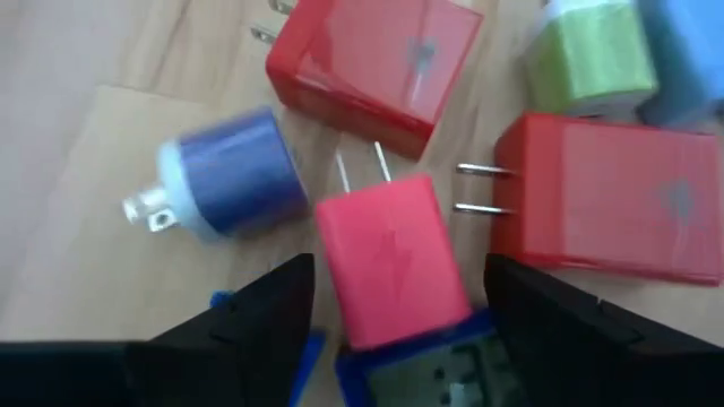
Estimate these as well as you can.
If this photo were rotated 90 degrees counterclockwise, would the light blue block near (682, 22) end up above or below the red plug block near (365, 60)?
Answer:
Above.
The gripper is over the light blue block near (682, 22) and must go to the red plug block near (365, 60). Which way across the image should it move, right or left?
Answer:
Left.
